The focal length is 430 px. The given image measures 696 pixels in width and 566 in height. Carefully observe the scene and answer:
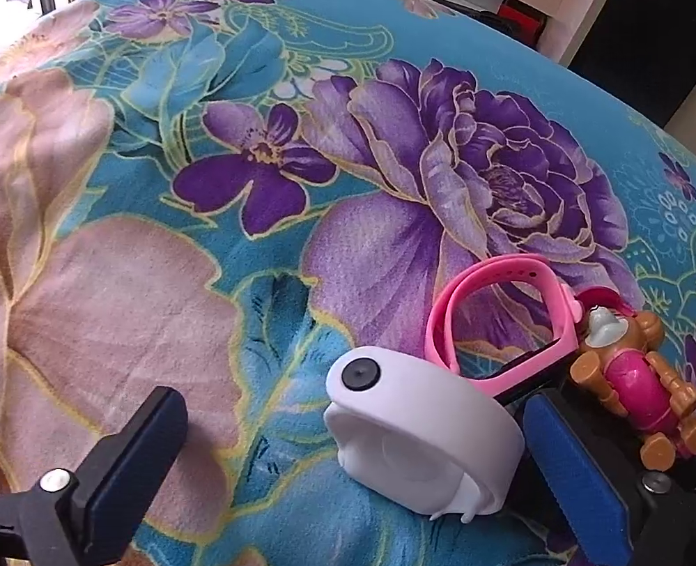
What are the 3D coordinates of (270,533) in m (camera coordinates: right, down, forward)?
(-0.022, 0.071, 0.105)

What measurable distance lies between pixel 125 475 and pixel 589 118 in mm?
335

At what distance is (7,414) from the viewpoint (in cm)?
10.0

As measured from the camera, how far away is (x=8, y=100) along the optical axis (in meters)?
0.147

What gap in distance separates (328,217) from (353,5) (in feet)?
0.702

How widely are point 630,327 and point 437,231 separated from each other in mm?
88

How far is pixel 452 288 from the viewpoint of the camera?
0.148 meters

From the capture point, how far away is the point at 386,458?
0.377 ft

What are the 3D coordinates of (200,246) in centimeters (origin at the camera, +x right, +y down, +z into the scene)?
(-5.3, -1.3, 14.7)

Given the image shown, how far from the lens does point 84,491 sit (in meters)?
0.062

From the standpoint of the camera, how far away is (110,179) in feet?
0.483

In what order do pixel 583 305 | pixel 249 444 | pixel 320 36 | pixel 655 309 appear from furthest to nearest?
pixel 320 36 → pixel 655 309 → pixel 583 305 → pixel 249 444

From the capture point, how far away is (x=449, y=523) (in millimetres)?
118

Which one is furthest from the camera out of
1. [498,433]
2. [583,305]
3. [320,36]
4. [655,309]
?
[320,36]

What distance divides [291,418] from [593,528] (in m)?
0.090

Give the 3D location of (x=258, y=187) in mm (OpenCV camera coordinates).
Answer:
(-36, -38, 166)

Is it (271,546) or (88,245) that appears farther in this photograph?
(88,245)

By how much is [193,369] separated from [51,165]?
0.107 metres

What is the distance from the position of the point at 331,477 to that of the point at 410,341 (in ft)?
0.181

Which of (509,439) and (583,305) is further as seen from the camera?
(583,305)

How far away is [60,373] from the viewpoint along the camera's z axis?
0.368 ft

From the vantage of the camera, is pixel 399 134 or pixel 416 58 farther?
pixel 416 58

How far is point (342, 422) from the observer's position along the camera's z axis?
0.357 ft
